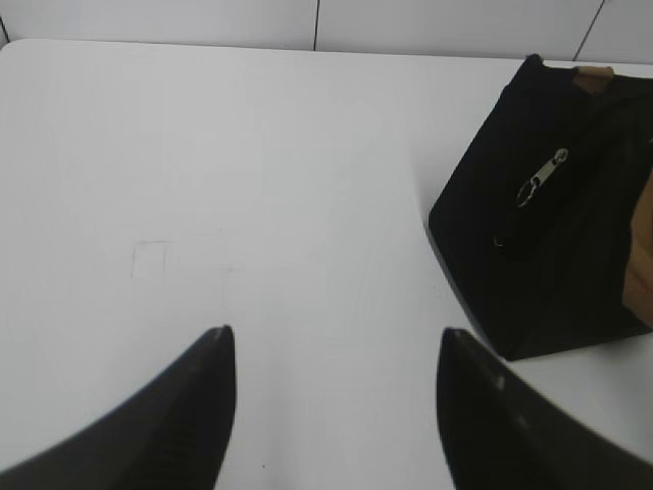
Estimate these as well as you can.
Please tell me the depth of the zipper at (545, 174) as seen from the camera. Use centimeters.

about 33.5 cm

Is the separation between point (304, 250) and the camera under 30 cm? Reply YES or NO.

NO

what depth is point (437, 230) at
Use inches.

about 17.9 in

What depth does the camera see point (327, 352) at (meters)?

about 0.377 m

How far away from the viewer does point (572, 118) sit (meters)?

about 0.317 m

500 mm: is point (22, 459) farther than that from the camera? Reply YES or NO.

NO

